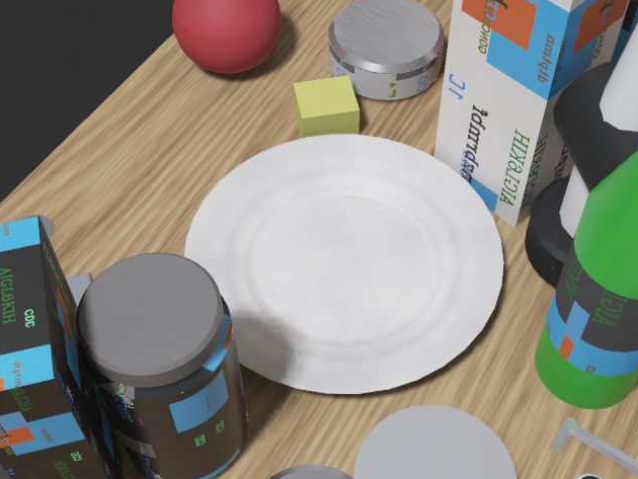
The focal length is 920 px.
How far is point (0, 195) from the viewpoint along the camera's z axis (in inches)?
42.47

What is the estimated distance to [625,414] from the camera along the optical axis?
0.524 metres

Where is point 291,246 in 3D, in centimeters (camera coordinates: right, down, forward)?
(-1.8, 0.5, 59.4)

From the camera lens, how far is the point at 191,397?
16.75 inches

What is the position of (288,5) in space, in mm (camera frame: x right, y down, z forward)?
(-25, -189, 743)

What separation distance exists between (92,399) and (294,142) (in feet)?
0.808

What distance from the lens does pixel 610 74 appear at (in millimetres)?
497

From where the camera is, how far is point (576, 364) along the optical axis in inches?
19.50

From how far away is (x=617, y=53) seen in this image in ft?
1.880

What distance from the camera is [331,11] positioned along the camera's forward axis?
2.421 feet

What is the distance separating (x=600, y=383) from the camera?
1.644 ft

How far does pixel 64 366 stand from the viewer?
0.390 metres

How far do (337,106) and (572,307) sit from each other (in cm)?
24.0

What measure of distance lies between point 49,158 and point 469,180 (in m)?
0.291

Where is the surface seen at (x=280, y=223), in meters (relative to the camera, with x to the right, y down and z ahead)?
(-0.026, -0.011, 0.605)

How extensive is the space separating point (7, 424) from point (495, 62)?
0.323 m
